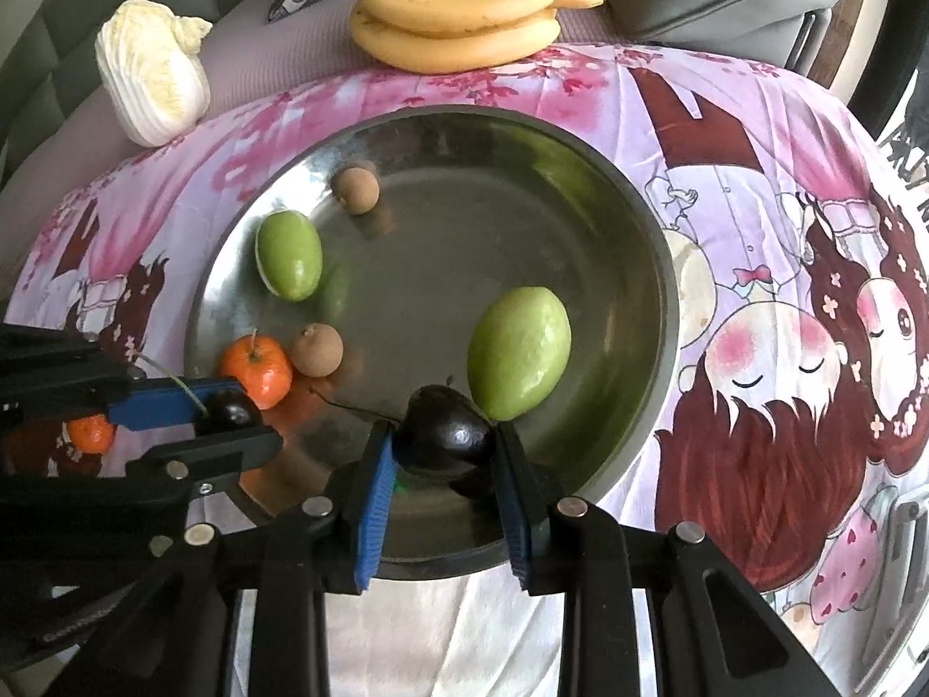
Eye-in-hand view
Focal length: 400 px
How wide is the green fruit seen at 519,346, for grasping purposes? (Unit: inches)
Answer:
1.6
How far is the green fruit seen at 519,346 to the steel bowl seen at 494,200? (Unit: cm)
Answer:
10.4
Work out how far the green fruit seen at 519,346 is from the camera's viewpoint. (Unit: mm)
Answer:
144
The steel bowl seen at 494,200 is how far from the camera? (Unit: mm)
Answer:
213
